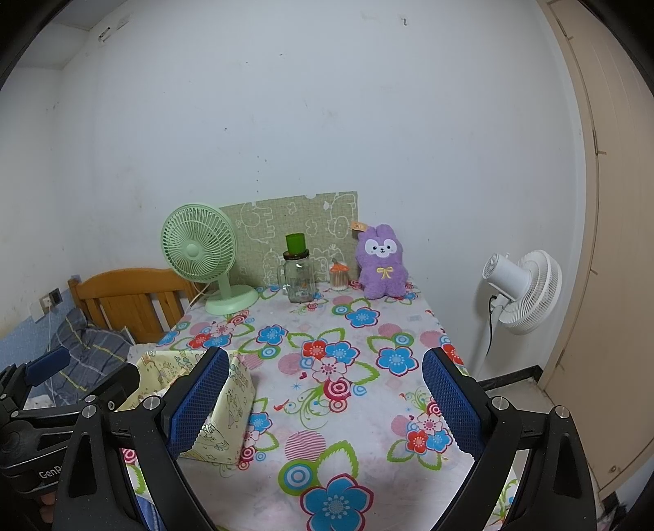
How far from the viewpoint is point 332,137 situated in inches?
25.98

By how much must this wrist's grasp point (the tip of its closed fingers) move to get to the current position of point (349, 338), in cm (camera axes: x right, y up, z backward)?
(5.1, -9.0, -40.0)

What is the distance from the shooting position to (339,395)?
38.7cm

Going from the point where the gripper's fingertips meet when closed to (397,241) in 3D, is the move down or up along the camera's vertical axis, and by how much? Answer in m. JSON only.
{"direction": "up", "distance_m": 0.151}

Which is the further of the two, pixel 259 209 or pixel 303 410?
pixel 259 209

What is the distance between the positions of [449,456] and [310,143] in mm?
796

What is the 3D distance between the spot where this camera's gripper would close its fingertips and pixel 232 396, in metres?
0.243

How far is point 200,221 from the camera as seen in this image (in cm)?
54.6

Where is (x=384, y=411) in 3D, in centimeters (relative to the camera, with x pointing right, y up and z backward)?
(9.2, -20.2, -34.1)

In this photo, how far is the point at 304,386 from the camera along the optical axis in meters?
0.413

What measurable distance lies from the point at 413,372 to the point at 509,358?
3.259ft

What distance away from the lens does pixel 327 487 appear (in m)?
0.233

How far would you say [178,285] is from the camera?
82.1cm

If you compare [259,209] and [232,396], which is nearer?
[232,396]

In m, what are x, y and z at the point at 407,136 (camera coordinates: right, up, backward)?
(0.250, 0.436, -0.645)

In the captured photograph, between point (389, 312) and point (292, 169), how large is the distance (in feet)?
1.632

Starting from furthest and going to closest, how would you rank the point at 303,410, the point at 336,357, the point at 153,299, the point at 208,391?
the point at 153,299, the point at 336,357, the point at 303,410, the point at 208,391

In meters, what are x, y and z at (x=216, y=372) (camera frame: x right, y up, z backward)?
(-0.049, -0.042, -0.101)

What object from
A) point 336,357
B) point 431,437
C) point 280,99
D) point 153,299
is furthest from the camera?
point 153,299

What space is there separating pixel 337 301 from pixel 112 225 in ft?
3.239

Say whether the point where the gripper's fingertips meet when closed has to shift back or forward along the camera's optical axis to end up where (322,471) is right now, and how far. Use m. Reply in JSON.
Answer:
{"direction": "forward", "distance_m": 0.127}

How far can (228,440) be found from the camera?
0.252 metres

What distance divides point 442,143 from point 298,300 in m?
0.660

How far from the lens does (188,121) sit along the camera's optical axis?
62.9cm

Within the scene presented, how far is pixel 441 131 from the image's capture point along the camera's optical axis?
2.060ft

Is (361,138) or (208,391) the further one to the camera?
(361,138)

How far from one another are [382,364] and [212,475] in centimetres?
34.8
